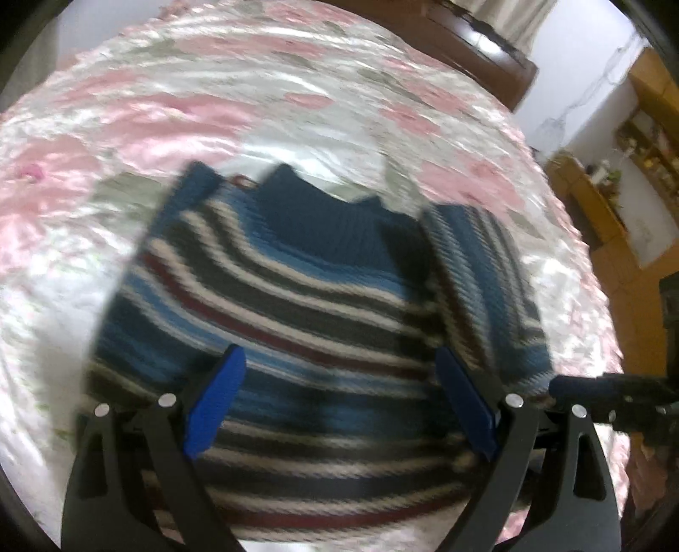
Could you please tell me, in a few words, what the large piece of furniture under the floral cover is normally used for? Sleeping or resting
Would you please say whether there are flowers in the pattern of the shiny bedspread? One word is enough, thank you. Yes
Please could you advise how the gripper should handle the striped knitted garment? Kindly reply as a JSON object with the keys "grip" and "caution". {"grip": "Pinch a fold of the fabric gently between the fingers", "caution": "Avoid pulling hard, as the knit could stretch or snag"}
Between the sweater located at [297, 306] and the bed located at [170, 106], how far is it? 29 centimetres.
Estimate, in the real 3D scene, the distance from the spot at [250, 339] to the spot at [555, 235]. 71 centimetres.
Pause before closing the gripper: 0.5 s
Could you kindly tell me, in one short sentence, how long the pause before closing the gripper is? The pause before closing the gripper is 0.5 s.
